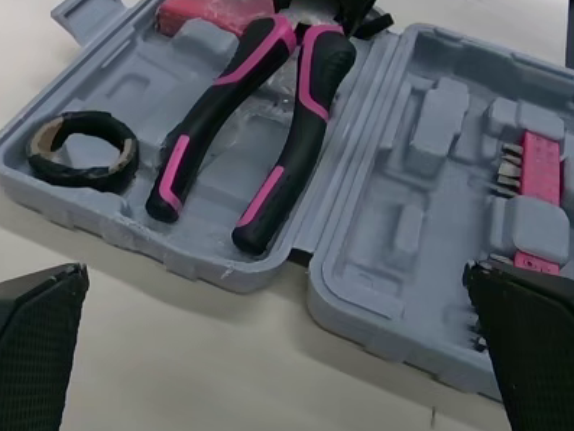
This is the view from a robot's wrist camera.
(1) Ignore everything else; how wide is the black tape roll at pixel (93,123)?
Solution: Roughly 1.7 inches
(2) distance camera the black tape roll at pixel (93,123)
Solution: Roughly 9.2 inches
